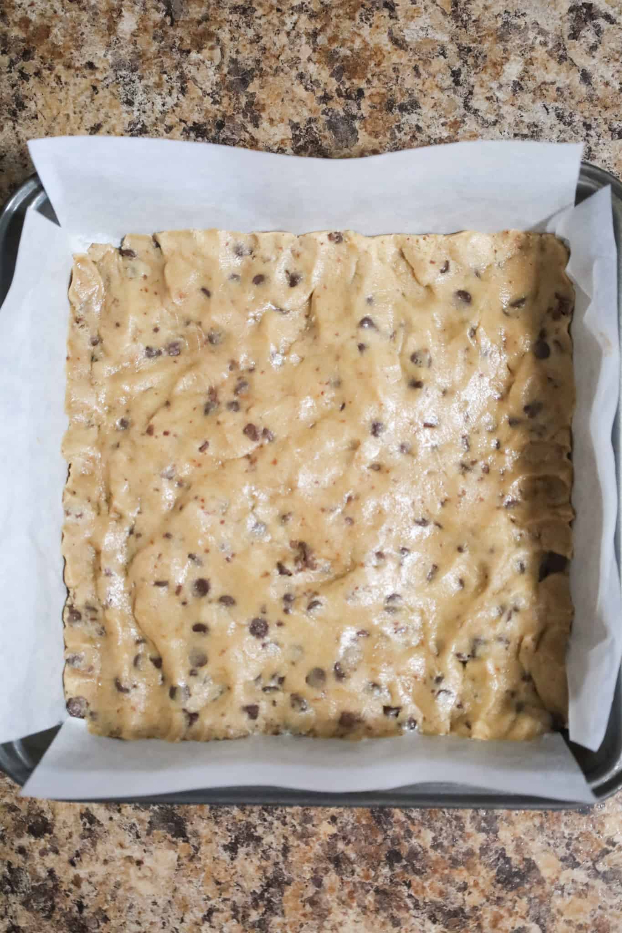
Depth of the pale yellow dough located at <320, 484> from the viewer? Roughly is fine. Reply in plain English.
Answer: It's about 40 centimetres away.
